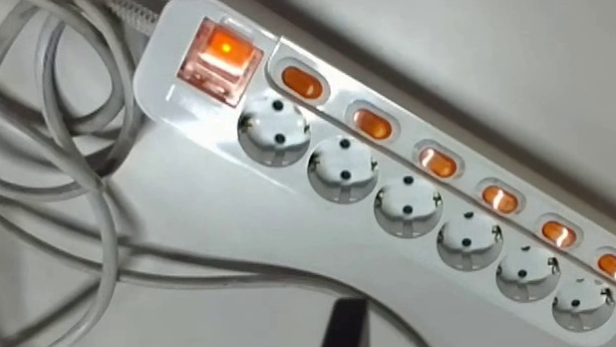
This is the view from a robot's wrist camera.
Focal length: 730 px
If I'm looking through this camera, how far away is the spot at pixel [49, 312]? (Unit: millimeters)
510 millimetres
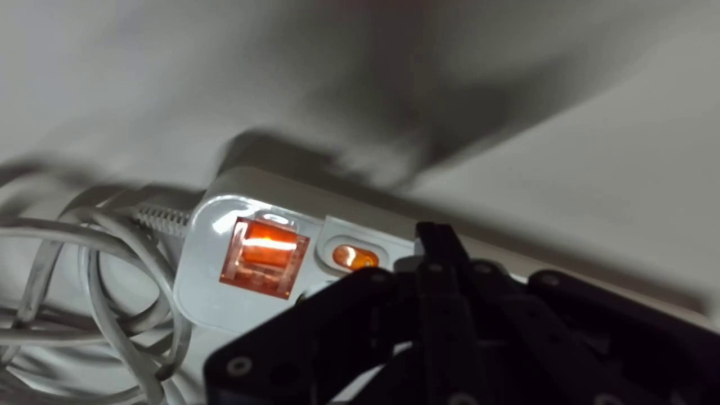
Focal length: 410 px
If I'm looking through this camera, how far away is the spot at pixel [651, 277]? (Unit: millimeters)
250 millimetres
